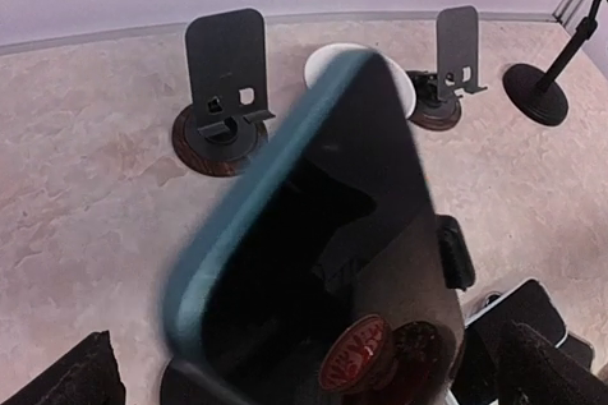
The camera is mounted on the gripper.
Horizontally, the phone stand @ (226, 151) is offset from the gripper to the left.
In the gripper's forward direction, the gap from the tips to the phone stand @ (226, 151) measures 30.8 cm.
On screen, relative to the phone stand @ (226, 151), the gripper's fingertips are lower.
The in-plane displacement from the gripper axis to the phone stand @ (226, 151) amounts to 7.1 cm to the left and 11.0 cm down.
